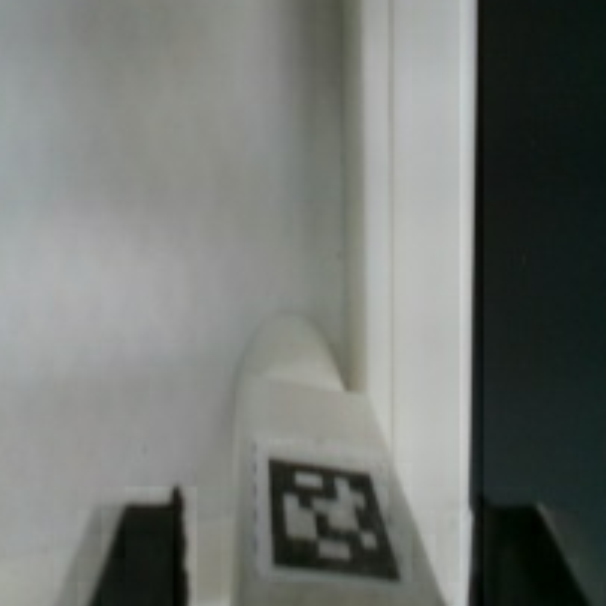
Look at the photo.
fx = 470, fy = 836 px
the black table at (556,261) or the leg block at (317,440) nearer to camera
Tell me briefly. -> That would be the leg block.
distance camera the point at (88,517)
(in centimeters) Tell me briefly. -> I'd say 14.7cm.
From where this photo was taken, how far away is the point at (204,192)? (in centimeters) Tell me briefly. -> 13.8cm.
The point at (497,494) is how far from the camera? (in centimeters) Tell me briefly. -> The point at (497,494) sits about 16.4cm away.
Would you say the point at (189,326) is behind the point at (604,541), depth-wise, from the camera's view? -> no
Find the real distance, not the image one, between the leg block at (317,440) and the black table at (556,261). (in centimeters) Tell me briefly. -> Just about 10.7cm.
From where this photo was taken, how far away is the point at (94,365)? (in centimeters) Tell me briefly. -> Roughly 14.0cm from the viewpoint.
